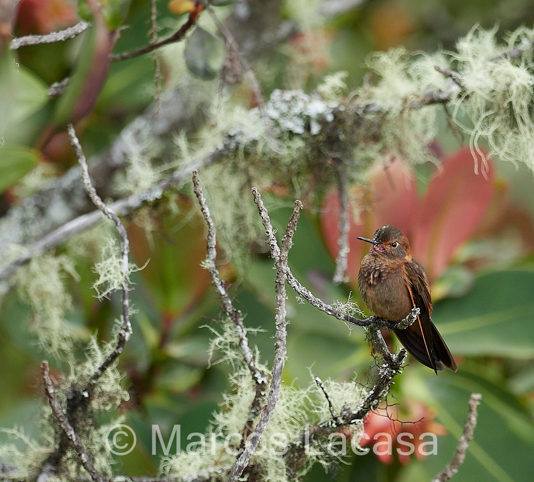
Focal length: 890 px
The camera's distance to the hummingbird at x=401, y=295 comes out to 55.3 cm.
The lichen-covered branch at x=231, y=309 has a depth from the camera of 55.7 cm.
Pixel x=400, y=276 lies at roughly 56.0 cm from the camera.
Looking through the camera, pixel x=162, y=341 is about 82.5 cm away.
